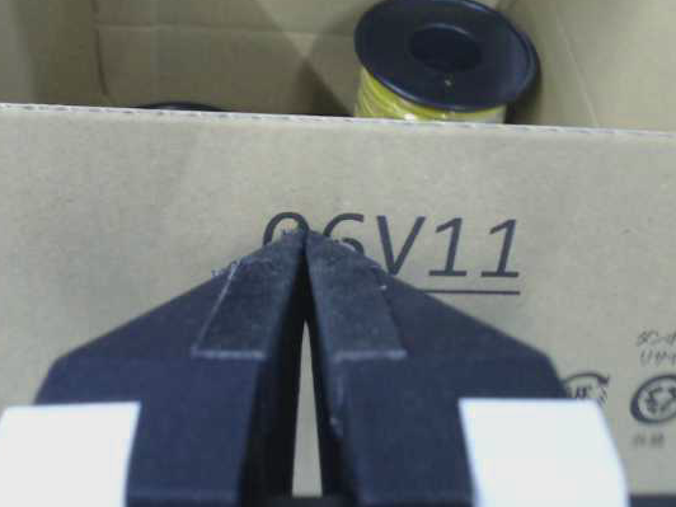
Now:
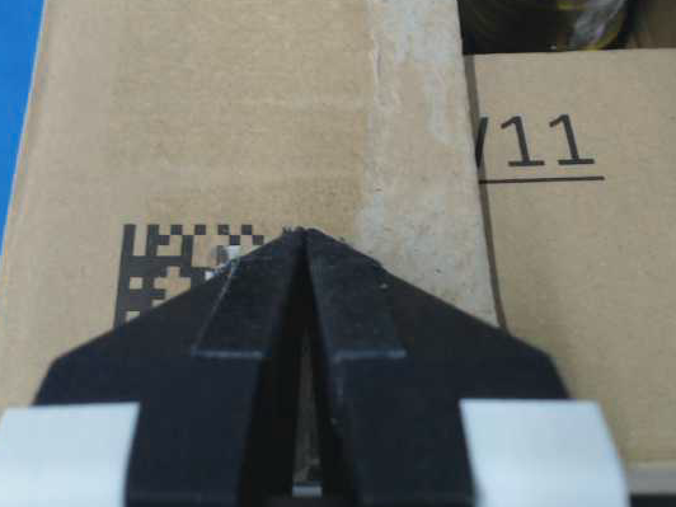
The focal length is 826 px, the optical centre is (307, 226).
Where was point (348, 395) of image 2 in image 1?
on the gripper
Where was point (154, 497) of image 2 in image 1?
on the gripper
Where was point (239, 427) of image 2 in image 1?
on the gripper
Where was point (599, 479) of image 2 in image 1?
on the gripper
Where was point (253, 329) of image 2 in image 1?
on the gripper
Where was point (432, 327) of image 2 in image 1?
on the gripper
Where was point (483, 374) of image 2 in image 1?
on the gripper
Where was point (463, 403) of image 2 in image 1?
on the gripper
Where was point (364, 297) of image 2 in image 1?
on the gripper
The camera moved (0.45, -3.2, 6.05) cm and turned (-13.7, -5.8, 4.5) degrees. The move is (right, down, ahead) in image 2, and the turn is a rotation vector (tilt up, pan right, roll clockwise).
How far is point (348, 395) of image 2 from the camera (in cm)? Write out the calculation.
Same point in image 1: it moves with the camera, so can't triangulate
Estimated depth ≈ 8.4 cm
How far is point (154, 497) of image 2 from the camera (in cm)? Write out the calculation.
Same point in image 1: it moves with the camera, so can't triangulate
Estimated depth ≈ 7.7 cm
